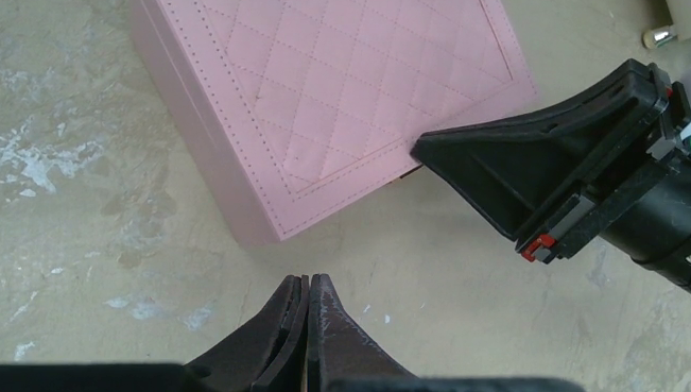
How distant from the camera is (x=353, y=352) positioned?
0.271ft

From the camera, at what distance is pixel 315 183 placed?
0.26m

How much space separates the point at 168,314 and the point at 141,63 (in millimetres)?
179

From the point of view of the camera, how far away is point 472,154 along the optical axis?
0.26 m

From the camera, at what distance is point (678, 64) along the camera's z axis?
24.14 inches

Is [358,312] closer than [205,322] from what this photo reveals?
No

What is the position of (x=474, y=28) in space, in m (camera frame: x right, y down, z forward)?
(0.089, -0.116, 0.320)

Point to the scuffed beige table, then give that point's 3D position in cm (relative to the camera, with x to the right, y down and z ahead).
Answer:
(36,212), at (-19.8, 1.1, 28.4)

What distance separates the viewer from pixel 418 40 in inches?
11.73

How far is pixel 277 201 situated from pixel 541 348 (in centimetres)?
35.3

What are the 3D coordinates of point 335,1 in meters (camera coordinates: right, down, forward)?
(-0.006, -0.116, 0.275)

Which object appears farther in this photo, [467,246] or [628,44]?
[628,44]

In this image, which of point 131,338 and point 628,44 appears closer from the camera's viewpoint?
point 131,338

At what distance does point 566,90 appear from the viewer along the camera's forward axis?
51.4cm

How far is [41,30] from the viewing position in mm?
297

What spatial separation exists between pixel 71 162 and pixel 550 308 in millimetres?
451

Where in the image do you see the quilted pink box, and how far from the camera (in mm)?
[344, 65], 273 mm

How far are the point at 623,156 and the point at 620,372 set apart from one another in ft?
1.30

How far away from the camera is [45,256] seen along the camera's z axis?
0.28 meters
